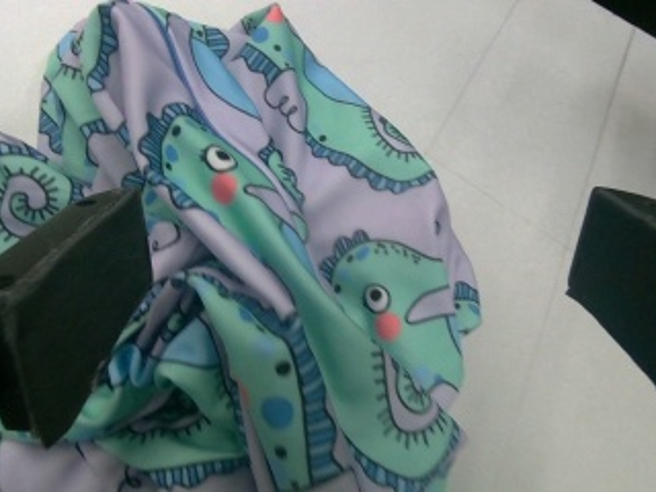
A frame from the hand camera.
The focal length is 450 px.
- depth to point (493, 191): 0.240 m
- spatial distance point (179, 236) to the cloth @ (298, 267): 0.033 m
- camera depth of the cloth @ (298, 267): 0.107 m
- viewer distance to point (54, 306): 0.064 m
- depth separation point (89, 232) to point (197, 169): 0.045 m
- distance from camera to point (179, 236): 0.114 m
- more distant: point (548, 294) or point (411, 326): point (548, 294)
